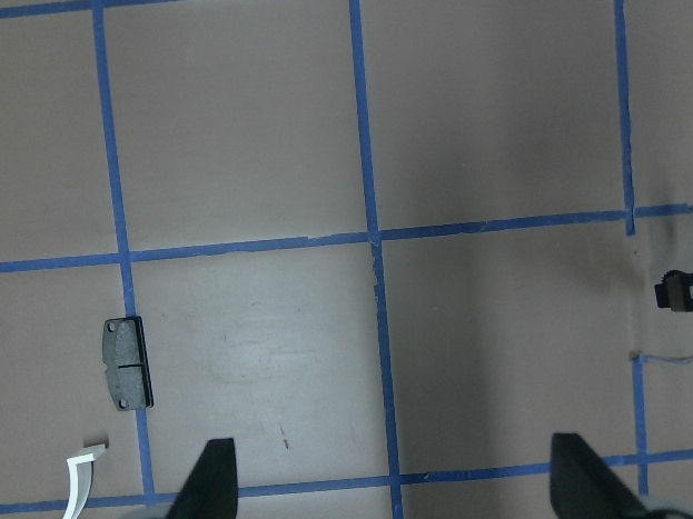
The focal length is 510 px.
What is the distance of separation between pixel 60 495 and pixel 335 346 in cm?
31.1

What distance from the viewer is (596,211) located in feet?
1.592

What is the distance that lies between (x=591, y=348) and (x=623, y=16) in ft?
1.032

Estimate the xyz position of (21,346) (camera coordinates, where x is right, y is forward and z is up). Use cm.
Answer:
(-31.6, 50.3, -8.5)

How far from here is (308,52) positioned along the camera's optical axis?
48.3 cm

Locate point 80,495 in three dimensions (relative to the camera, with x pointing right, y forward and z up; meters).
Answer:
(-0.254, 0.492, -0.225)

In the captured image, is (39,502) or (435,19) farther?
(39,502)

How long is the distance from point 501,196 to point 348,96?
0.172 meters

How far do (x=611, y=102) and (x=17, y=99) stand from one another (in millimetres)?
562

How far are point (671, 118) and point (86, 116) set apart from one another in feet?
1.814

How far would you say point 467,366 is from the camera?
1.627 feet

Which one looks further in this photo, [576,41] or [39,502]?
[39,502]

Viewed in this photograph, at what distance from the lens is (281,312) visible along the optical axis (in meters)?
0.497

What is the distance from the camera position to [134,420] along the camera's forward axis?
505 mm

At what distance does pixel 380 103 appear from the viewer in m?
0.484

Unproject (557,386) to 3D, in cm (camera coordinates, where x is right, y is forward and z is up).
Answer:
(20.4, 49.5, -12.3)

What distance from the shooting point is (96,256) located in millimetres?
497

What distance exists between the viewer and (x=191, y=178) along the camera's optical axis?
0.491 m

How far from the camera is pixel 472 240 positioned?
489 mm

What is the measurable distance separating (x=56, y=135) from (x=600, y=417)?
589 millimetres
